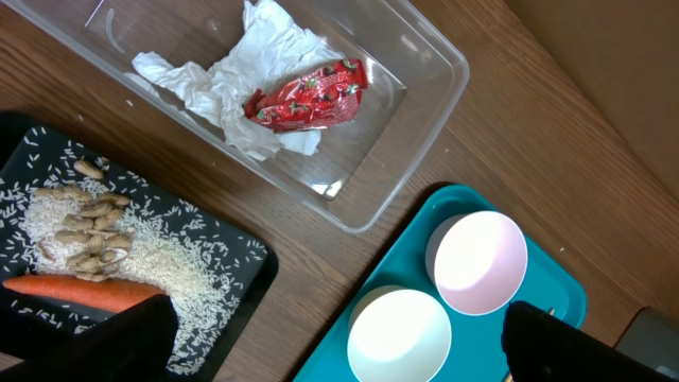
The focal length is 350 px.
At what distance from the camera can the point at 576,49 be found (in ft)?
1.333

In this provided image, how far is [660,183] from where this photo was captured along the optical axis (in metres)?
0.503

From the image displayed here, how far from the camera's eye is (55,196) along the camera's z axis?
312mm

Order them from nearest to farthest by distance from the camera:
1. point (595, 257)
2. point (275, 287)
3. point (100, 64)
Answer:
point (100, 64) < point (275, 287) < point (595, 257)

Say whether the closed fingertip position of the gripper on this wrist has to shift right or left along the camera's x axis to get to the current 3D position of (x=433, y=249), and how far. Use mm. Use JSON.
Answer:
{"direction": "right", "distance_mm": 105}

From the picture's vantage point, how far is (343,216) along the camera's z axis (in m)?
0.390

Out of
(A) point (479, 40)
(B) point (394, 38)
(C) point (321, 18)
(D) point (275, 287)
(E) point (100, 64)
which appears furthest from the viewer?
(A) point (479, 40)

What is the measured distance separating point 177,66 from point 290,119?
12.9 cm

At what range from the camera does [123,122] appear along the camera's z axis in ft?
1.073

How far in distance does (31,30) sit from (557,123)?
22.77 inches

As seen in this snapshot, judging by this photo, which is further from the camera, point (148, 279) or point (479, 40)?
point (479, 40)

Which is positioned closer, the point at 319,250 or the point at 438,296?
the point at 319,250

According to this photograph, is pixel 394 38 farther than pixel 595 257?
No

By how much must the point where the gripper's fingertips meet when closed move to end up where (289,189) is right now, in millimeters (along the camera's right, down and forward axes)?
(-46, -36, 211)

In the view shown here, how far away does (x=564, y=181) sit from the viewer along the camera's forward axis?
1.516 ft

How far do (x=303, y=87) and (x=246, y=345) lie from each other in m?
0.283

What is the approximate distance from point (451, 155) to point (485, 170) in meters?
0.052

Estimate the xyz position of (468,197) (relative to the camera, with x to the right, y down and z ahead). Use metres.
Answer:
(0.153, 0.007, 0.415)

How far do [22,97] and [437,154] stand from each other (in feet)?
1.363

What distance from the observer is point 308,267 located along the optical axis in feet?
1.273

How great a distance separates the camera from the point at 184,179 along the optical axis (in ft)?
1.135

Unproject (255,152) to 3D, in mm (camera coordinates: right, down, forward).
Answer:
(-74, -34, 296)

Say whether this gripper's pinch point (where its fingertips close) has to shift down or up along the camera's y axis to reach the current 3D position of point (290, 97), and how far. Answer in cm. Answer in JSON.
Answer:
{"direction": "up", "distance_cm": 11.8}

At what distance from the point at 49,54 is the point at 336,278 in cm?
35.3

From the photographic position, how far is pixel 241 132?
11.31 inches

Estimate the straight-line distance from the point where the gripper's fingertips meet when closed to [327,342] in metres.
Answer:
0.335

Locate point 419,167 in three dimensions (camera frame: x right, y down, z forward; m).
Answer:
(0.092, -0.030, 0.408)
